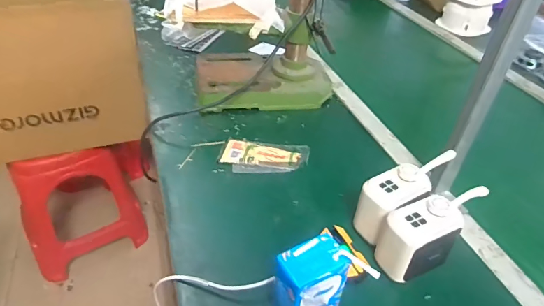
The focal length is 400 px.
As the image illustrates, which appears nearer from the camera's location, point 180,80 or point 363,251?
point 363,251

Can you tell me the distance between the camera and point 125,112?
1657mm

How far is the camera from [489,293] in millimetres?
492

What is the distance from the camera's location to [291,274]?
382 mm

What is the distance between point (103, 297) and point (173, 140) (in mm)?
896

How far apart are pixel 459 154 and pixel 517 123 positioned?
1.693 feet

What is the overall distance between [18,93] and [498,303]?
5.083 ft

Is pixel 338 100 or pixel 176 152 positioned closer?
pixel 176 152

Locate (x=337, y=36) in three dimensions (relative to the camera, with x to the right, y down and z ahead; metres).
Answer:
(0.306, -0.545, 1.854)

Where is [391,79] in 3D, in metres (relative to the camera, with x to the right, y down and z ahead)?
(0.510, -0.312, 1.694)

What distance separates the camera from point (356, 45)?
180.0 centimetres

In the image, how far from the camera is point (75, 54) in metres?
1.48

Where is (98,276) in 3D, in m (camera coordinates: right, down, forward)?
(-0.605, 0.430, 1.379)

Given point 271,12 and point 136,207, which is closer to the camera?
point 271,12

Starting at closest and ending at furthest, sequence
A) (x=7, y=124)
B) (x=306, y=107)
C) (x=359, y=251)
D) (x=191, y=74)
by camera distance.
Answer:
(x=359, y=251) → (x=306, y=107) → (x=191, y=74) → (x=7, y=124)

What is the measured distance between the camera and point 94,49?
1503 mm

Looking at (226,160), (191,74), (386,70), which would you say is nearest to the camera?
(226,160)

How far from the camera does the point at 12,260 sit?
1428 mm

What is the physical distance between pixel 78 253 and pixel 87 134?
0.48 metres

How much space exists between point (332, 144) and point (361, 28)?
118.7cm

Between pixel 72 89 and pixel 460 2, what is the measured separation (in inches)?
54.39

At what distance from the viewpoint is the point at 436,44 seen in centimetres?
145.2

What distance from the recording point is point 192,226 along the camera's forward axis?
0.57m
